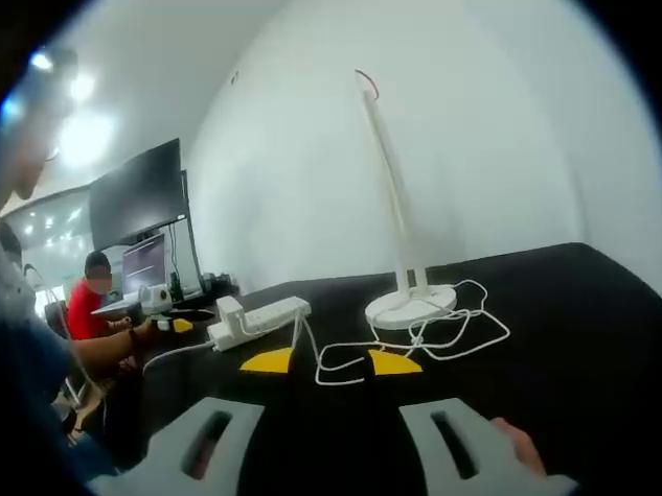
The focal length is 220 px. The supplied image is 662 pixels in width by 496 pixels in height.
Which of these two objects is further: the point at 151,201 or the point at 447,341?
the point at 151,201

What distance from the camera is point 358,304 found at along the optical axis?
0.43 metres

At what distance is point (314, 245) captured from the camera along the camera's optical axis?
36.08 inches

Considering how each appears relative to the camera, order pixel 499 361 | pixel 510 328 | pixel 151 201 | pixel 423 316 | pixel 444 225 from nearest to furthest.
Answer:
pixel 499 361, pixel 510 328, pixel 423 316, pixel 444 225, pixel 151 201

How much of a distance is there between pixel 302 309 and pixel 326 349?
167mm

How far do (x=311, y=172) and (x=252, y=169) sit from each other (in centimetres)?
50.8

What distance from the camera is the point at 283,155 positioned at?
0.96 meters

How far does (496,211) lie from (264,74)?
1363 mm

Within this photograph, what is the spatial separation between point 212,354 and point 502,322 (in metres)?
0.42

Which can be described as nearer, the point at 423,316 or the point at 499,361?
the point at 499,361

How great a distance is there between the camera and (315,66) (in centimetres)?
72.5

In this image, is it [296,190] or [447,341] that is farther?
[296,190]

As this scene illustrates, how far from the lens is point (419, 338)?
0.22 m

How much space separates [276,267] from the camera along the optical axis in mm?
1144

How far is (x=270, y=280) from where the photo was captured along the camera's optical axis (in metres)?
1.22

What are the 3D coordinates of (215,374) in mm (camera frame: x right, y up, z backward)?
(-154, -169, -230)

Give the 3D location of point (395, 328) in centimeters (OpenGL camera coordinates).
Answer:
(8.5, -10.5, -26.6)

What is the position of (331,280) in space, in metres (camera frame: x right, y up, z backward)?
(0.000, -0.119, -0.807)

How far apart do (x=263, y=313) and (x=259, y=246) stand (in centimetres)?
89.6

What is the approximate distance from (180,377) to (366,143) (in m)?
0.77

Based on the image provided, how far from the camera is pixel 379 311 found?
0.32 meters

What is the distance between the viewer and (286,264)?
1.08 m

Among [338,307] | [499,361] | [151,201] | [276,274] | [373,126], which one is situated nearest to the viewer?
[499,361]
